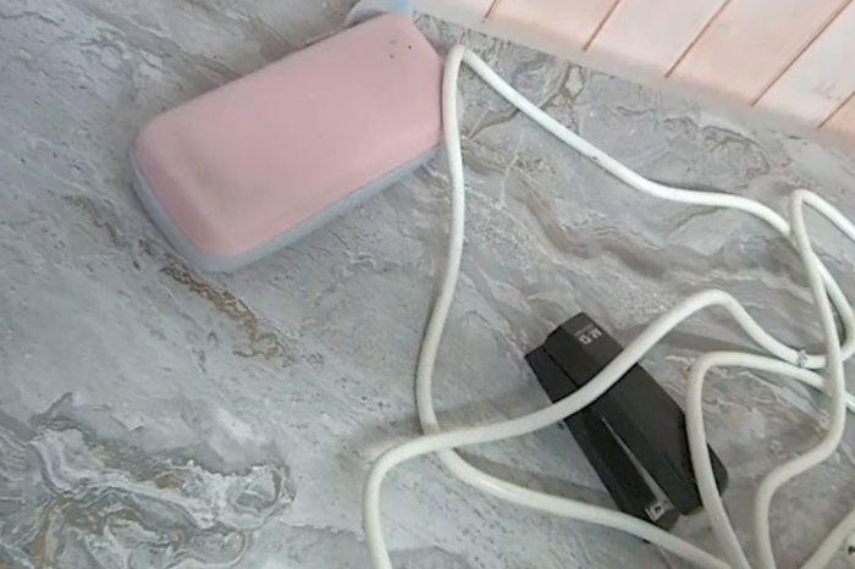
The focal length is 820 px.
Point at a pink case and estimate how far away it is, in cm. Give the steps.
Position in the image: (261, 158)
Edge pixels: (261, 68), (331, 219)
Apparent size = √((331 − 261)² + (219 − 68)²) = 166 px
Real size ≈ 7.3 cm
Depth = focal length × real size ÷ apparent size = 820 × 7.3 ÷ 166 = 36.1 cm
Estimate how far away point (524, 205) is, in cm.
45.6
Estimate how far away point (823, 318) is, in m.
0.48
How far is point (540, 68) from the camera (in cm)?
51.2
